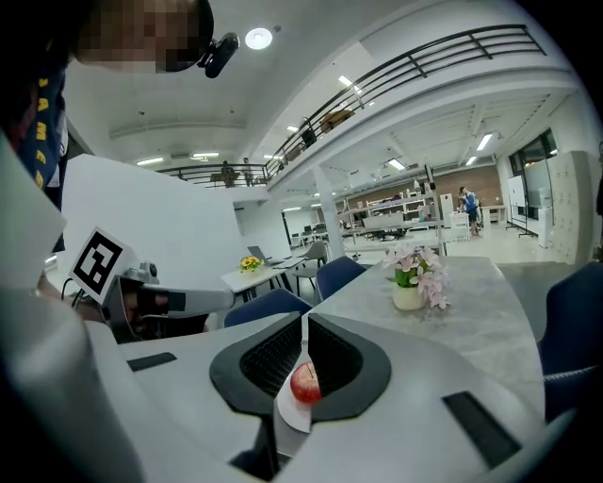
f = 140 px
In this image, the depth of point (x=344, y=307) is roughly 48.6 centimeters.
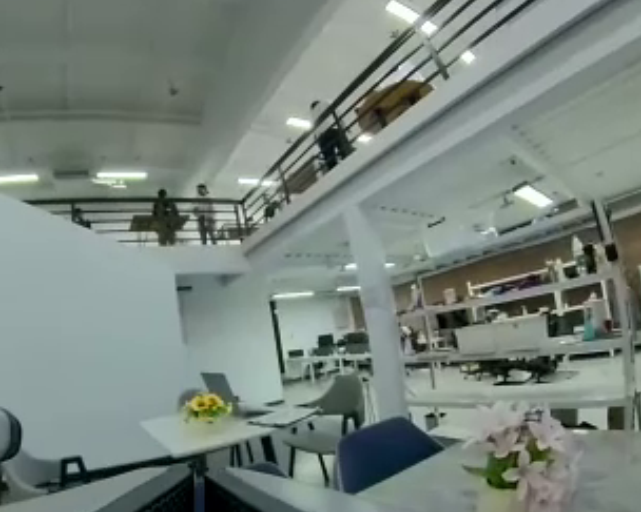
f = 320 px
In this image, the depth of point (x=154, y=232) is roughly 479.1 centimeters.
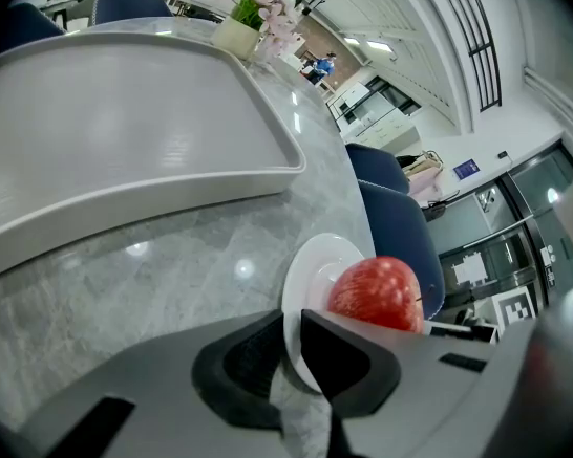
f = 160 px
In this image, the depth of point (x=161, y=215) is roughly 8.2 centimeters.
